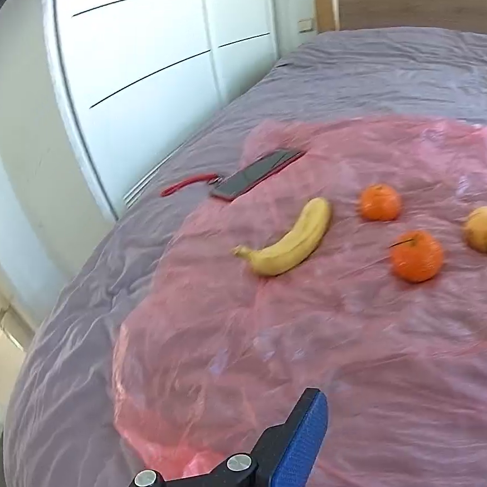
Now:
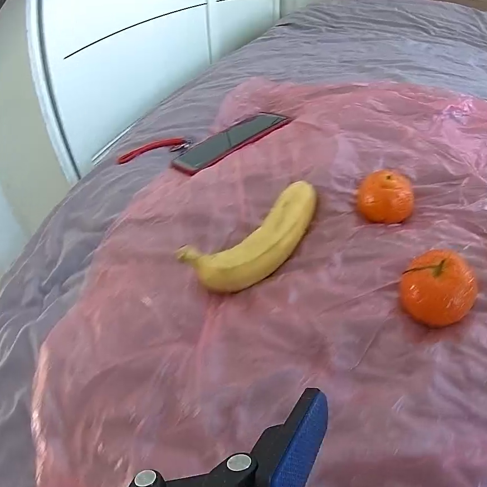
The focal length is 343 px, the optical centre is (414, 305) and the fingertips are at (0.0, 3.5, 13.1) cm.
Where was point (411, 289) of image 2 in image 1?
[396, 258]
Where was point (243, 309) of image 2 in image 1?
[284, 283]
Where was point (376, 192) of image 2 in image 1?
[371, 200]
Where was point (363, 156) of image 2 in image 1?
[361, 176]
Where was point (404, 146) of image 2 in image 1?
[392, 165]
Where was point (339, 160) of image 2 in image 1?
[344, 181]
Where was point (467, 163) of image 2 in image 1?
[440, 172]
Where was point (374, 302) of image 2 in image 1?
[374, 270]
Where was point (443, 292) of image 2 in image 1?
[417, 257]
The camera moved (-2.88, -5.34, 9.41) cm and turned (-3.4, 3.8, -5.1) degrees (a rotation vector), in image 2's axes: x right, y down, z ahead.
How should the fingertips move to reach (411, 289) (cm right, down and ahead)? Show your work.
Match in image 1: (396, 258)
Lens distortion: small
Corrected for the turn = (396, 258) rotated by (3.4, -3.8, 5.1) degrees = (378, 234)
Parallax in y = 234 − 289 = -55 px
Pixels from centre = 234 − 305 = -71 px
Depth = (focal length × move down − pixels from centre × move ahead) ÷ parallax = (343 × (-5.34) − (-71) × 9.41) ÷ (-55) = (-1831.62 − (-668.11)) ÷ (-55) = -1163.51 ÷ (-55) = 21.2 cm
Right of the camera = (x − centre x) × depth ÷ focal length = (411 − 414) × 21.2 ÷ 343 = -0.2 cm
Down from the camera = (y − centre y) × depth ÷ focal length = (289 − 305) × 21.2 ÷ 343 = -1.0 cm
Offset = (right, down, depth) − fingertips = (-0.2, -1.0, 21.2) − (0.0, 3.5, 13.1) = (-0.2, -4.5, 8.1) cm
Would the fingertips close on that exact spot? no
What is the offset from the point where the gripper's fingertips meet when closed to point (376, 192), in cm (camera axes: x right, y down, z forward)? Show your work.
Match in image 1: (371, 200)
Lens distortion: too large to triangulate
Estimated depth ≈ 25.2 cm
Right of the camera ≈ -2.9 cm
Down from the camera ≈ -8.7 cm
Offset = (right, down, depth) − fingertips = (-2.9, -8.7, 25.2) − (0.0, 3.5, 13.1) = (-2.9, -12.2, 12.1) cm
Would the fingertips close on that exact spot? no
